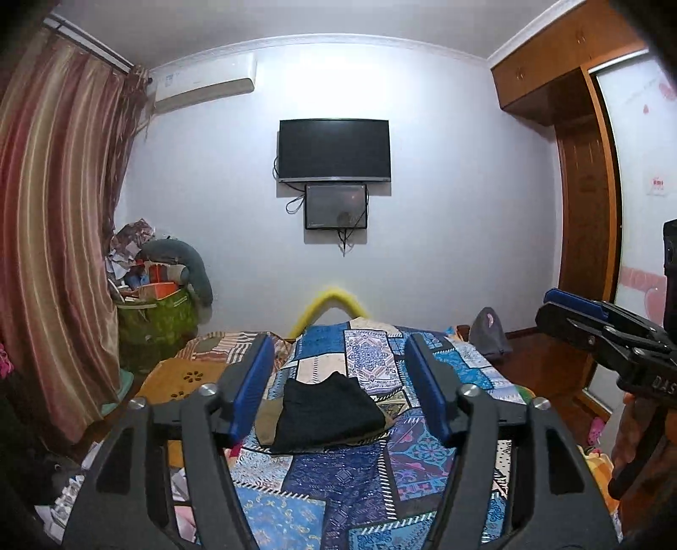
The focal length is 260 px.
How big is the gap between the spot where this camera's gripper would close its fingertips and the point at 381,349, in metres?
0.816

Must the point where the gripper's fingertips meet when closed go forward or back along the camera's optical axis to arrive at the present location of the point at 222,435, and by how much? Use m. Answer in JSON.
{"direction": "back", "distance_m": 0.070}

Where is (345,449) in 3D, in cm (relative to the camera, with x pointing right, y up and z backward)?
(1.4, -39.9, -49.1)

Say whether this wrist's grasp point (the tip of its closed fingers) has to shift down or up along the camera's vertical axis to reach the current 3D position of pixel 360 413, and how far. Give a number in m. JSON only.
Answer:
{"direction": "down", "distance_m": 0.292}

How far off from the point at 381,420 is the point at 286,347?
720 millimetres

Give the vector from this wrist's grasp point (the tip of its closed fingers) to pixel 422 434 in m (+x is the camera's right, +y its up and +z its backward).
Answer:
(0.186, -0.327, -0.348)

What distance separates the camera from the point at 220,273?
67.31 inches

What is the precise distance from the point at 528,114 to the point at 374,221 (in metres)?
1.807

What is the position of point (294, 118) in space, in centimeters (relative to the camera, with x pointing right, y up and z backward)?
(-30.9, 105.6, -154.6)

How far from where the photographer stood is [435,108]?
5.176ft

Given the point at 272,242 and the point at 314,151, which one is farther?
the point at 272,242

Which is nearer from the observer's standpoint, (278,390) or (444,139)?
(278,390)

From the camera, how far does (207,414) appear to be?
2.49 inches

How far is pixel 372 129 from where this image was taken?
153.1cm

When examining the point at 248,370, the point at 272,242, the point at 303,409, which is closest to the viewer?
the point at 248,370

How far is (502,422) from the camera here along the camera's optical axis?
62 mm

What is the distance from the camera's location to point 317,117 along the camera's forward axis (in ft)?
5.099

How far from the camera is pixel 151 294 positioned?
1261mm

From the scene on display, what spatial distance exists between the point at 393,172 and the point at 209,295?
152.9 centimetres

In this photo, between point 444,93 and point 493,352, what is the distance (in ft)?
6.497

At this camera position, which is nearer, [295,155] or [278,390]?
[278,390]

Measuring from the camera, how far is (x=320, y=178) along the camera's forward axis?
1.574 meters

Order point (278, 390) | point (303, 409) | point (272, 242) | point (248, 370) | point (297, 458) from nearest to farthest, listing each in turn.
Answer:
point (248, 370) < point (297, 458) < point (303, 409) < point (278, 390) < point (272, 242)

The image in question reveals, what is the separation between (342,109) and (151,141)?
153.6 cm

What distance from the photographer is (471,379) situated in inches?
25.88

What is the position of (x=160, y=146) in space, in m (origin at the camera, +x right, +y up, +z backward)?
(-1.406, 0.989, -1.497)

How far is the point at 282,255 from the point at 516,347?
2091mm
